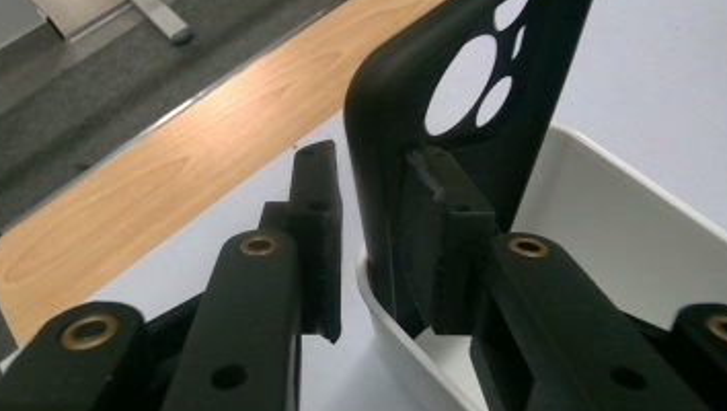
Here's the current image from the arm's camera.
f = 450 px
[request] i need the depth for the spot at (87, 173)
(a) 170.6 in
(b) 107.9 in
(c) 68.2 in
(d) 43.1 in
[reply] (d) 43.1 in
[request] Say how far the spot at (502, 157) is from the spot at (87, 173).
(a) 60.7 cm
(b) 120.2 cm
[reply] (b) 120.2 cm
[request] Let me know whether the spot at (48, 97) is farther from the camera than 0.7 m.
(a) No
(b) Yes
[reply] (b) Yes
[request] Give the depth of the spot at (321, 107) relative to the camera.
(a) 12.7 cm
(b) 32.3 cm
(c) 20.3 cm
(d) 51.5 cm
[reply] (b) 32.3 cm
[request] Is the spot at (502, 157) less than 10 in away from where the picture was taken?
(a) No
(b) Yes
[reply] (b) Yes
